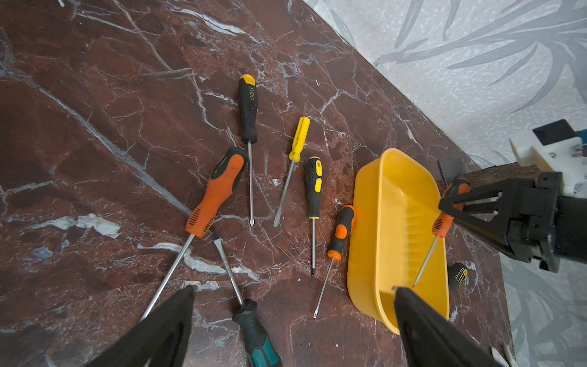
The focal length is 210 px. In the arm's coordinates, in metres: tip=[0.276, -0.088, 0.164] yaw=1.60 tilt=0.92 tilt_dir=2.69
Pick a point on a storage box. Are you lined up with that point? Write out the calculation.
Storage box: at (363, 254)
Going straight down, the gripper lands at: (218, 273)
Error right in the image ~ 0.181 m
Error up in the image ~ 0.017 m
Image right, in the arm's axes = (cos(yaw), sin(yaw)) = (cos(1.60), sin(1.60)) = (-0.029, 1.000)
Image up, in the arm's axes = (-sin(yaw), cos(yaw)) = (-1.000, -0.029)
Move = error right * image right + error up * image up = 0.181 * (-0.029, 1.000) + 0.017 * (-1.000, -0.029) = (-0.022, 0.181) m
Goal = tip + move = (0.276, -0.088) + (-0.022, 0.181) = (0.254, 0.093) m
Distance to move = sqrt((-0.022)**2 + 0.181**2) = 0.182 m
Lined up (within 0.02 m)? 0.182 >= 0.02, so no
